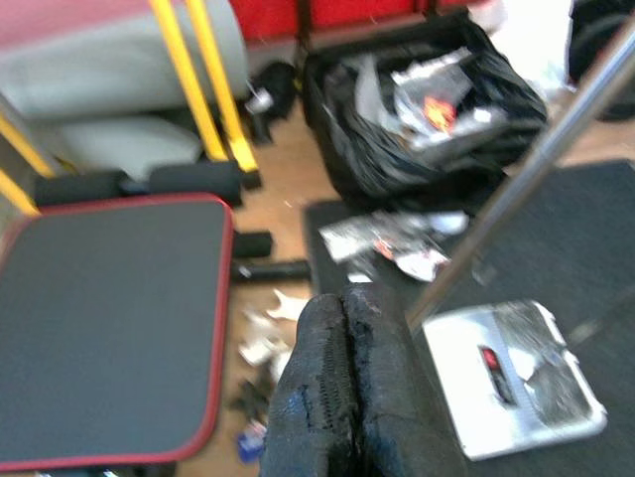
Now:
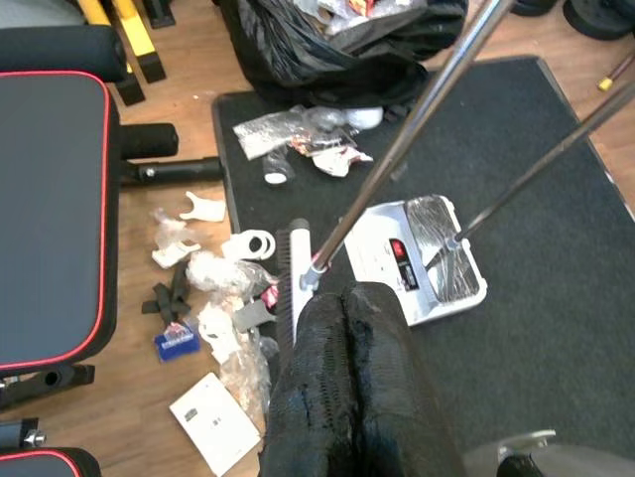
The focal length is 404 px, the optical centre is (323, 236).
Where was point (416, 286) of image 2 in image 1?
[513, 403]
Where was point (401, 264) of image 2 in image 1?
[495, 377]
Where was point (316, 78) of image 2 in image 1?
[401, 189]
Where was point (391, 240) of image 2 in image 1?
[482, 350]
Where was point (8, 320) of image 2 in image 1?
[128, 411]
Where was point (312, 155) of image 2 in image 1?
[396, 259]
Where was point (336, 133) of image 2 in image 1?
[420, 238]
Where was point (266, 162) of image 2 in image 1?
[352, 265]
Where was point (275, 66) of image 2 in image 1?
[363, 179]
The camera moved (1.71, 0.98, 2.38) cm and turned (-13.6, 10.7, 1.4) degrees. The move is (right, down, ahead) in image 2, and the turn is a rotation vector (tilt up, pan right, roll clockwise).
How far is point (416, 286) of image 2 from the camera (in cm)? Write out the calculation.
Match in image 1: (513, 403)
Lens distortion: small
With the camera's turn undone = (513, 403) rotated by (13.6, -10.7, -1.4) degrees = (421, 289)
Shift in x = 421 - 416 = 5 px, too small to triangulate
Depth by eye ~ 82.8 cm
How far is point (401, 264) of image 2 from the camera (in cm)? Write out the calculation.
Match in image 1: (495, 377)
Lens distortion: small
With the camera's turn undone = (495, 377) rotated by (13.6, -10.7, -1.4) degrees = (407, 268)
Shift in x = 407 - 401 = 6 px, too small to triangulate
Depth by eye ~ 84.9 cm
